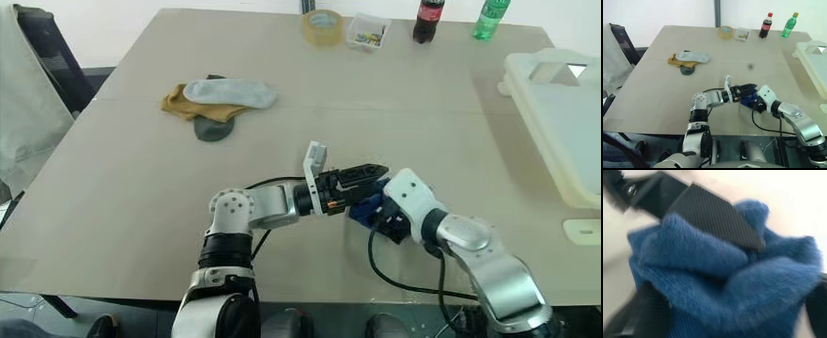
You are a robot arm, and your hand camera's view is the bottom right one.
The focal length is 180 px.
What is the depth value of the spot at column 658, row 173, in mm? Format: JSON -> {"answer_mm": 107}
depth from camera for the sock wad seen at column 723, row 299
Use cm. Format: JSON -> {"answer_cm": 6.5}
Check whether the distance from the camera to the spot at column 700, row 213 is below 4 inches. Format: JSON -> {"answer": true}
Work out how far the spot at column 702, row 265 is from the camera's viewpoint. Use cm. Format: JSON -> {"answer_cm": 6.8}
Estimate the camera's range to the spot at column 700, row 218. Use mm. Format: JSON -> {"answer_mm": 78}
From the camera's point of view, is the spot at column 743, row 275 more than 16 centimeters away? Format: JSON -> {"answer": false}
